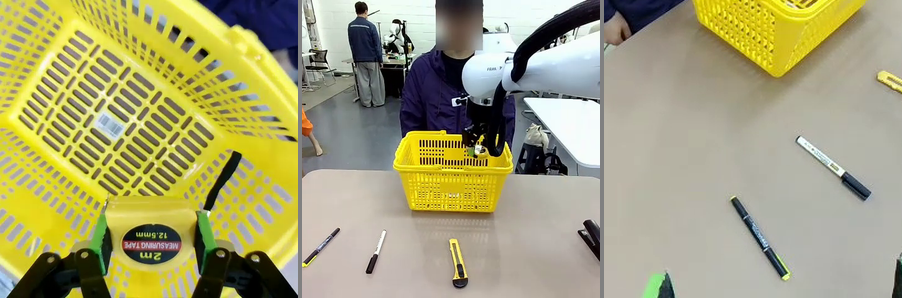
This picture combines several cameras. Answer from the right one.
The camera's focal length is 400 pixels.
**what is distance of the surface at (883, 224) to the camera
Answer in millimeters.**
about 555 millimeters

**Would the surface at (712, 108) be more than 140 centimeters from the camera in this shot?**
nope

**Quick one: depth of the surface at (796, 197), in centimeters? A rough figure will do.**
about 56 centimeters

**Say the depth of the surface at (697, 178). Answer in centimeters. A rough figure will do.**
about 56 centimeters

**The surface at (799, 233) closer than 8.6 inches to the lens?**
nope

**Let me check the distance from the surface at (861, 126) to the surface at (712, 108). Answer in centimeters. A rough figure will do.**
about 24 centimeters

